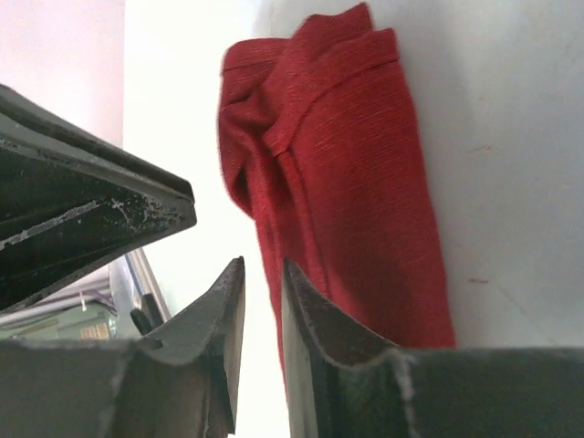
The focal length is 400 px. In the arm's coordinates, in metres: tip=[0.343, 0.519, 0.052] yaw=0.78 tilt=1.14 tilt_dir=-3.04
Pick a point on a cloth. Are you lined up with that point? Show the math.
Cloth: at (324, 166)
Going straight down, the gripper lands at: (329, 248)
Offset right in the image ≈ 0.017 m
Offset up in the image ≈ 0.039 m
Image right, in the arm's axes = (cos(yaw), sin(yaw)) = (cos(0.78), sin(0.78)) = (0.711, 0.703)
Image up, in the arm's axes = (-sin(yaw), cos(yaw)) = (-0.703, 0.711)
Move = offset right · image right + offset up · image up = 0.017 · (0.711, 0.703) + 0.039 · (-0.703, 0.711) = (-0.015, 0.040) m
Target = tip + move = (0.343, 0.519) + (-0.015, 0.040) = (0.328, 0.559) m
Length of the move = √((-0.015)² + 0.040²) = 0.043 m
Lined up (within 0.02 m)? 0.043 ≥ 0.02, so no
